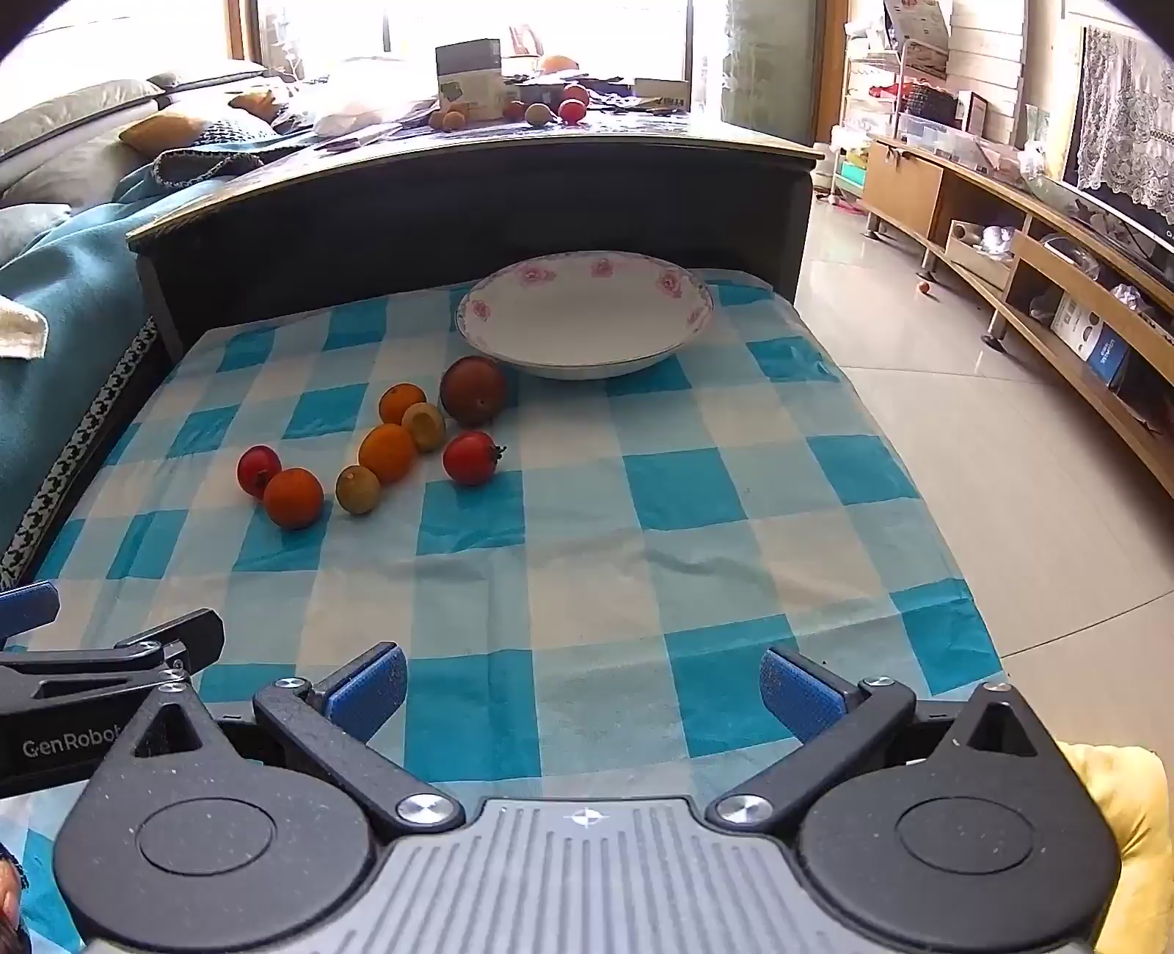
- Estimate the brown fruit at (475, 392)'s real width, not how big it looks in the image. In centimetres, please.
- 4.0 cm
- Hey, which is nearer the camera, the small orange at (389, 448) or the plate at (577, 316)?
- the small orange
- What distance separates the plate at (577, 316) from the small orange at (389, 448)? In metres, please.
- 0.189 m
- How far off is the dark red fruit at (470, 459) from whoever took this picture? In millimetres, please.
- 281 mm
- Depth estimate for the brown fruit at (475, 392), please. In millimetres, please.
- 310 mm
